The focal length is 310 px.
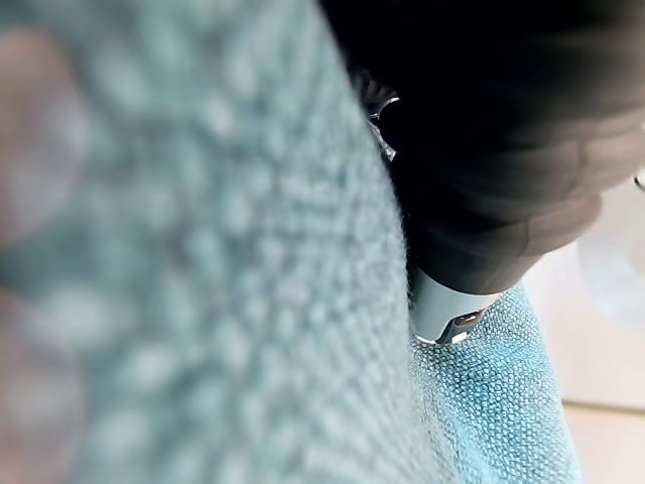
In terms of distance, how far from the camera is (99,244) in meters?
0.036

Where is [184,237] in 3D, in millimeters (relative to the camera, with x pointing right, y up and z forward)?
(-18, 3, 39)

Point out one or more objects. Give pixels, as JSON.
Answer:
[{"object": "teal cushion", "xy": [252, 301]}]

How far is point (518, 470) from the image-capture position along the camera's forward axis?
0.091 metres

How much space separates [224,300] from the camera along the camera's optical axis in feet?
0.134

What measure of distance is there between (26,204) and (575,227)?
3.43 inches

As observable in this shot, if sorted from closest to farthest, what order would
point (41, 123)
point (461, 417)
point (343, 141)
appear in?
point (41, 123), point (343, 141), point (461, 417)

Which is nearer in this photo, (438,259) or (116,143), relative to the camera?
(116,143)

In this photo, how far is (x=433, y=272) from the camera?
0.251 feet

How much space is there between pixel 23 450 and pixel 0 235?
0.024m

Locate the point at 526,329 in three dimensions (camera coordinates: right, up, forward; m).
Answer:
(0.069, -0.024, 0.110)

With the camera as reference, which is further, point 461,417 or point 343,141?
point 461,417

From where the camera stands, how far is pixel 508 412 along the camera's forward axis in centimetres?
9.6

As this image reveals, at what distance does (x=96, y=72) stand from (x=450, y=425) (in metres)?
0.107

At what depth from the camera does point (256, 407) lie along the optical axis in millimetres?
42

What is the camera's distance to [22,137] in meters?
0.034

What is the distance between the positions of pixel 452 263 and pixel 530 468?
0.070 m

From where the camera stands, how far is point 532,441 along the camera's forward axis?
95 mm
